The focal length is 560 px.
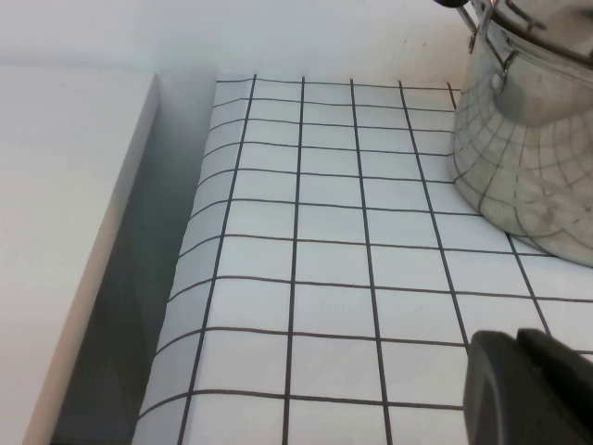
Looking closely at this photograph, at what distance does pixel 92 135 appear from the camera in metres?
0.488

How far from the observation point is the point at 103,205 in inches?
16.33

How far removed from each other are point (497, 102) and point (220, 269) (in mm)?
216

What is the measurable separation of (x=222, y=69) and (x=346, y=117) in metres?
0.151

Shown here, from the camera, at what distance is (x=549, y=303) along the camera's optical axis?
0.344 meters

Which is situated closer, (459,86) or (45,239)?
(45,239)

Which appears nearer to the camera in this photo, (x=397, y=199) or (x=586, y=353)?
(x=586, y=353)

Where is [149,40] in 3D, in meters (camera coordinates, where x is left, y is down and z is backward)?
(0.144, -0.191, -0.567)

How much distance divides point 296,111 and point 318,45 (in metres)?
0.087

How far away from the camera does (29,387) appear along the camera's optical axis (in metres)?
0.291

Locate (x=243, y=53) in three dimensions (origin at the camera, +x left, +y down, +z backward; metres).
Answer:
(0.051, -0.180, -0.573)

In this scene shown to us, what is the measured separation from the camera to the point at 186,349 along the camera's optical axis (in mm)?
313

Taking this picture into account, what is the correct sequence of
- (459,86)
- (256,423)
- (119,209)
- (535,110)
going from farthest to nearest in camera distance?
1. (459,86)
2. (119,209)
3. (535,110)
4. (256,423)

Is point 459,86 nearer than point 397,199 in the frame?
No

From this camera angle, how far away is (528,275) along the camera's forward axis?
1.190 feet

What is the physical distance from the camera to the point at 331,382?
0.294 metres

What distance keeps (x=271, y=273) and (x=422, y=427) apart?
0.431 feet

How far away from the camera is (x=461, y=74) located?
584 mm

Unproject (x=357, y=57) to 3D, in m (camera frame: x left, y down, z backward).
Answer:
(-0.066, -0.176, -0.574)

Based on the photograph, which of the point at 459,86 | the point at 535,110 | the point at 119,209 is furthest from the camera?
the point at 459,86

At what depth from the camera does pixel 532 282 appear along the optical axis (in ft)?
1.176

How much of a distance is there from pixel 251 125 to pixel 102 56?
0.633 feet

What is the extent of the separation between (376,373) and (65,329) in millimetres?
179
